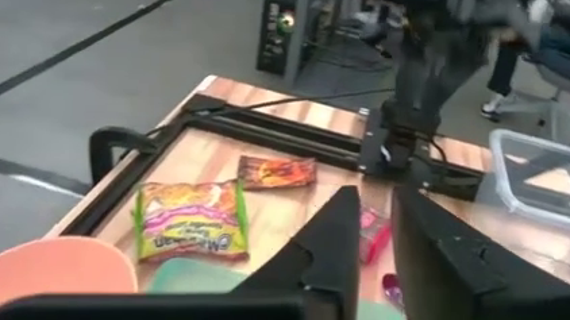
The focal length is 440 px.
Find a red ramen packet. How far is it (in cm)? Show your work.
Pixel: (264, 173)
Opposite edges: (238, 172), (315, 172)
Size in pixels = 315 − 238 = 77 px
Physical size ≈ 12.1 cm
Depth = focal length × physical size / size in pixels = 440 × 12.1 / 77 = 69.1 cm
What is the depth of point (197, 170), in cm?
67.1
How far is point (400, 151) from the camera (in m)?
0.72
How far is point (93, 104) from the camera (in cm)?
221.1
